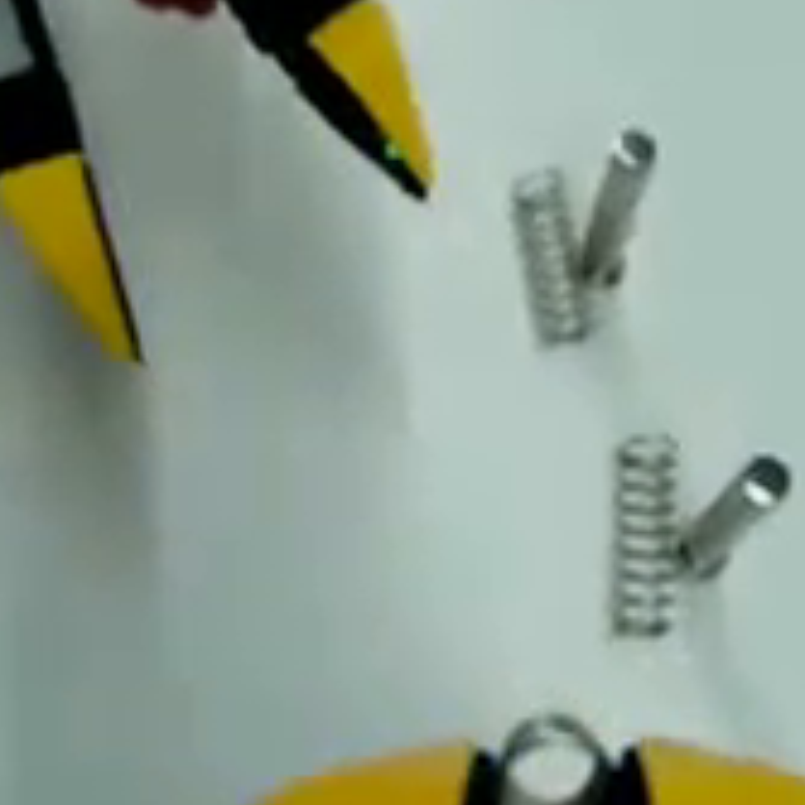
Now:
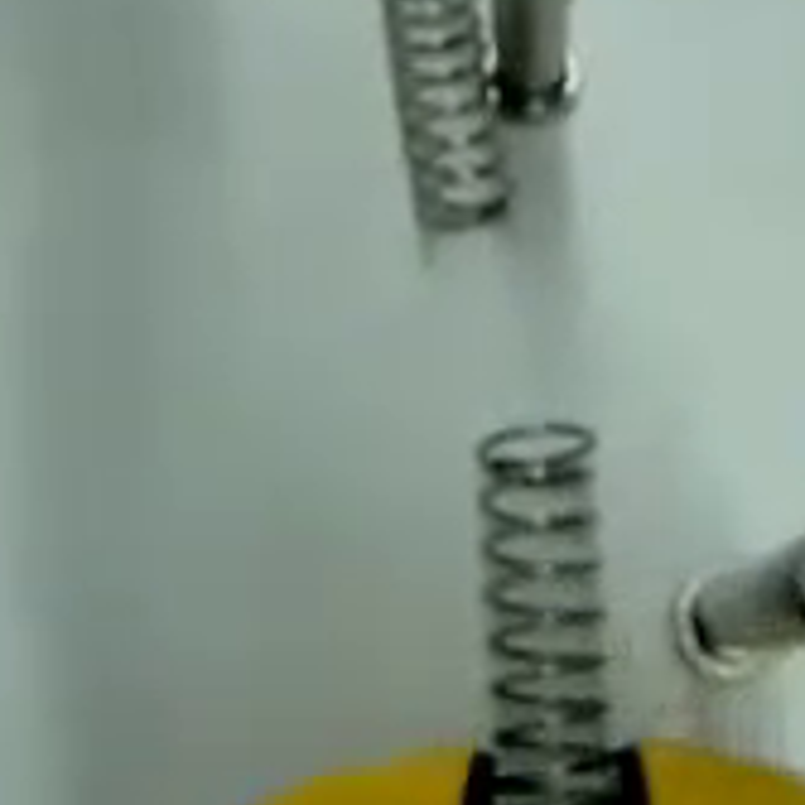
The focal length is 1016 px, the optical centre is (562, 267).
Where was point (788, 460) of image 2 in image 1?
[732, 475]
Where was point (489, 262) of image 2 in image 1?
[576, 361]
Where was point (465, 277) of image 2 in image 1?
[563, 368]
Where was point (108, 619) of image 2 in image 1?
[359, 541]
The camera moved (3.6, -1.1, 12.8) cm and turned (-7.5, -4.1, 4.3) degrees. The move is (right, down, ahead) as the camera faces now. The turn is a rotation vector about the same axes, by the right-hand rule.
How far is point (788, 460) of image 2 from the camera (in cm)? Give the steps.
Match in image 1: (732, 475)
Lens distortion: small
With the camera's turn undone = (732, 475) rotated by (7.5, 4.1, -4.3) degrees = (814, 326)
Parallax in y = 326 − 460 = -134 px
Pixels from centre = 326 − 267 = 59 px
Depth = (focal length × move down − pixels from centre × move ahead) / parallax = (1016 × (-1.1) − 59 × 12.8) / (-134) = (-1117.6 − 755.2) / (-134) = -1872.8 / (-134) = 14.0 cm
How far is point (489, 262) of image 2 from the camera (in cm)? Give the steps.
Match in image 1: (576, 361)
Lens distortion: small
With the camera's turn undone = (576, 361) rotated by (7.5, 4.1, -4.3) degrees = (651, 224)
Parallax in x = 651 − 489 = 162 px
Pixels from centre = 651 − 562 = 89 px
Depth = (focal length × move right − pixels from centre × move ahead) / parallax = (1016 × 3.6 − 89 × 12.8) / 162 = (3657.6 − 1139.2) / 162 = 2518.4 / 162 = 15.5 cm
